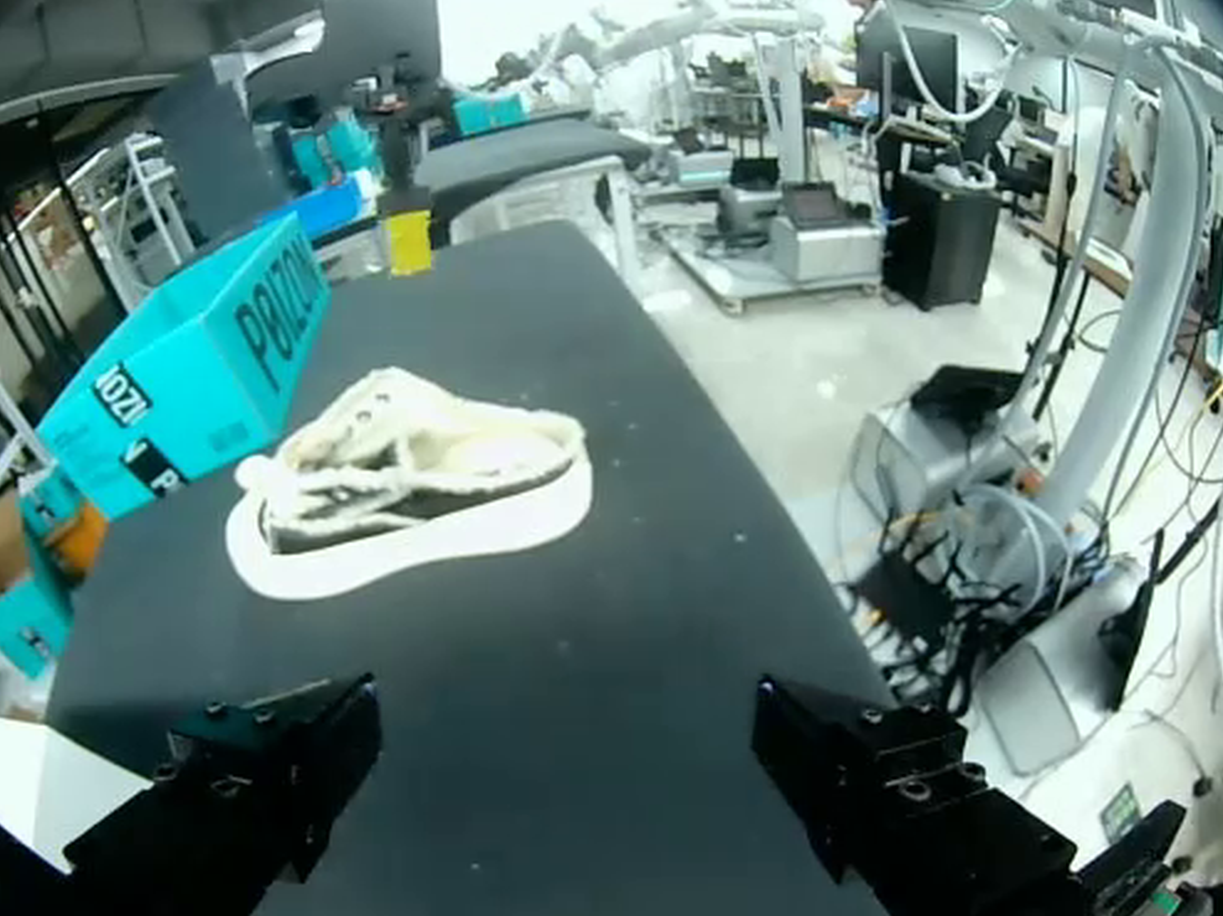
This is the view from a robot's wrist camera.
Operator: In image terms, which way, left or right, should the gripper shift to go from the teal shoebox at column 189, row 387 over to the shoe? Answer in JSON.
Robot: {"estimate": "right"}
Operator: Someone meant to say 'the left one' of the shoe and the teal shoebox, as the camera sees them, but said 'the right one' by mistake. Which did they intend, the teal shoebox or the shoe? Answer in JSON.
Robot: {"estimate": "the teal shoebox"}
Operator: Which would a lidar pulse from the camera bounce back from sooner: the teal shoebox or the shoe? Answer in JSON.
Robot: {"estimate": "the shoe"}
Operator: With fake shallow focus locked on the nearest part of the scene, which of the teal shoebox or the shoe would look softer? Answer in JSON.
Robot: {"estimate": "the teal shoebox"}
